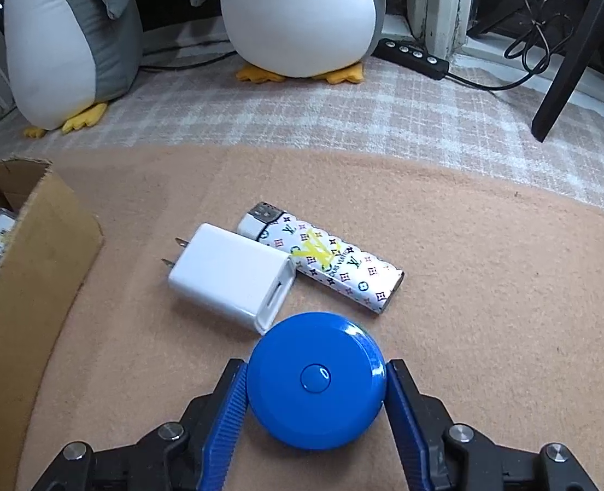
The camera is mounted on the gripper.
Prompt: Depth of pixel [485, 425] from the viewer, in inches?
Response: roughly 4.4 in

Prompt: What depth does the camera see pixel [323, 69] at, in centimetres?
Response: roughly 23.3 cm

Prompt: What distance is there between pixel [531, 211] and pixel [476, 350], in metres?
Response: roughly 0.095 m

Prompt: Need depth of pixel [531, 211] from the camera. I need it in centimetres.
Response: roughly 16.4 cm

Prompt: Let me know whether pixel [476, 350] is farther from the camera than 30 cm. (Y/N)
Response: N

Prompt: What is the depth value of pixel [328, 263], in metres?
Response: roughly 0.151 m

